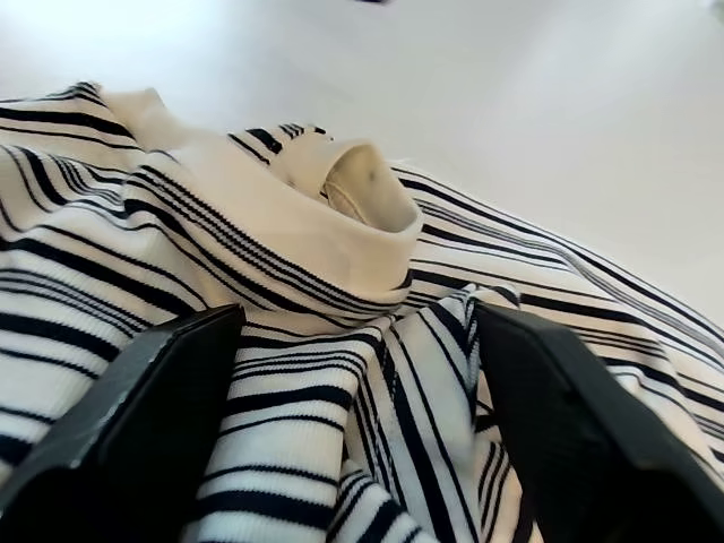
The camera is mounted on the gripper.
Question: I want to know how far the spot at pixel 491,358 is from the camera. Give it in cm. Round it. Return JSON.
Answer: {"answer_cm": 8}

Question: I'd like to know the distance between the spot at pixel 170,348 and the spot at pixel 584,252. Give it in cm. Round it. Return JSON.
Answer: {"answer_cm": 16}

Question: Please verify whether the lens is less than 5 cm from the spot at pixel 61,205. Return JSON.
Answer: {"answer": false}

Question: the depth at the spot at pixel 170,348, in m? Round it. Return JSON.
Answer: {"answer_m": 0.06}

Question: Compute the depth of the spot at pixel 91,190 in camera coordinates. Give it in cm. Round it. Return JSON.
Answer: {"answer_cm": 10}

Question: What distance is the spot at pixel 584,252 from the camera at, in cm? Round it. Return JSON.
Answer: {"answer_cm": 15}

